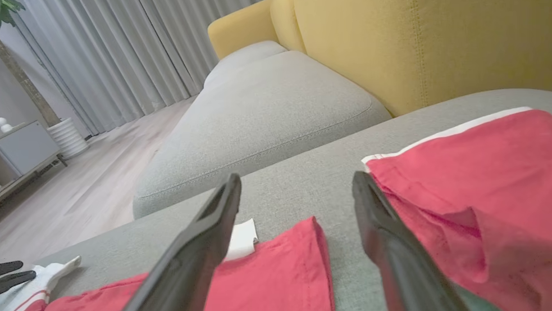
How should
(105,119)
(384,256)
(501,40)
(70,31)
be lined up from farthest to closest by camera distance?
(105,119) → (70,31) → (501,40) → (384,256)

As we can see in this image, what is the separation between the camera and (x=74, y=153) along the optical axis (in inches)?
115.96

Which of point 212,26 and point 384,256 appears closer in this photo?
point 384,256

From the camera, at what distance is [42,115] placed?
2.969 metres

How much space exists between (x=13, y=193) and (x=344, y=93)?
3.249 meters

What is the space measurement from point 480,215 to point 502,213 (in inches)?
0.60

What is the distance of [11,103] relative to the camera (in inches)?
109.03

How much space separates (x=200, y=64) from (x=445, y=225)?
11.959 ft

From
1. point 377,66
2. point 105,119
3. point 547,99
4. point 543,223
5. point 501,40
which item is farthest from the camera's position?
point 105,119

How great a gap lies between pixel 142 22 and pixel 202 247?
3789 millimetres

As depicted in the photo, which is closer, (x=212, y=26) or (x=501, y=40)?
(x=501, y=40)

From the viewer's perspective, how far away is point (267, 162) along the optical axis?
0.517 m

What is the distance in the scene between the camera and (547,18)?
1.343 feet

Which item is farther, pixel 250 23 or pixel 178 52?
pixel 178 52

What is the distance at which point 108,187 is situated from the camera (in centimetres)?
172.6

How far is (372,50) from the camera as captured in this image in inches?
22.25

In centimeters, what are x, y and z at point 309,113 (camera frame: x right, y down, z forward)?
(6.7, -8.3, 54.6)

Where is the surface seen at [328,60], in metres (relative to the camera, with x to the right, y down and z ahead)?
(0.186, -0.335, 0.973)

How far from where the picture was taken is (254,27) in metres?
2.514

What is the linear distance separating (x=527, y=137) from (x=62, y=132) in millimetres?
3548

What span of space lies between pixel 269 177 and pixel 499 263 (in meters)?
0.261

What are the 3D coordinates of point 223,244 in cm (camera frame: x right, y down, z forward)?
(-1.6, 2.7, 8.5)

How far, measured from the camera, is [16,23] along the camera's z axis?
3.108 meters
